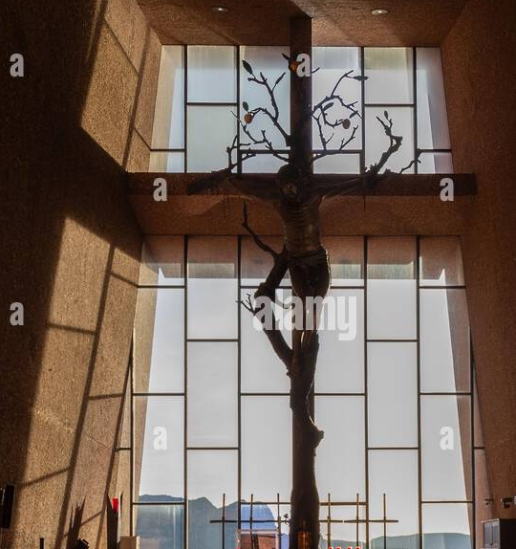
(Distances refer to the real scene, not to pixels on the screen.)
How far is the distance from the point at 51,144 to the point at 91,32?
2364mm

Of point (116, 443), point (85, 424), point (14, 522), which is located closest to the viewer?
point (14, 522)

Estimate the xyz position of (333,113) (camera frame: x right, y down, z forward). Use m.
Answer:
(1.21, -2.54, 17.70)

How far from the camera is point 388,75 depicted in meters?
18.2

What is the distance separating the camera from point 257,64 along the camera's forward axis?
18.3 meters

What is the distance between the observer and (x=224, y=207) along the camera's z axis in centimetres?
1692

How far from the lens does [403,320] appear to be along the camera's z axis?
17350 millimetres

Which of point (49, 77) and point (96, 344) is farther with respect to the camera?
point (96, 344)

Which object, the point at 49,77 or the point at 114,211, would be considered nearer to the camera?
the point at 49,77

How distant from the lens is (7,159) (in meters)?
10.6

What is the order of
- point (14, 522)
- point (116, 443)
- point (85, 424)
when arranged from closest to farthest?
point (14, 522) < point (85, 424) < point (116, 443)

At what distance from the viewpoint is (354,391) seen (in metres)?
17.1

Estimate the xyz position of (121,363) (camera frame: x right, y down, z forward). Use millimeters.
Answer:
(-2007, 1329, 16328)

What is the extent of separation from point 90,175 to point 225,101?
15.2ft

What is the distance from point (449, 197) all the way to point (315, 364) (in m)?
3.12

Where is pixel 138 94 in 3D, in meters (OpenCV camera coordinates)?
(-1.77, -2.66, 16.75)

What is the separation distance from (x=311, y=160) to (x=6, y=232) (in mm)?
5160

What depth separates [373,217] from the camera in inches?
668

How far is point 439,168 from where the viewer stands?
1750 cm

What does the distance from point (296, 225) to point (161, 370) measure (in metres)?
4.16

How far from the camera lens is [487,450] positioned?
1545 centimetres

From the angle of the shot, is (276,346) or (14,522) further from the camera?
(276,346)

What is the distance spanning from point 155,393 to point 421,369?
13.8ft
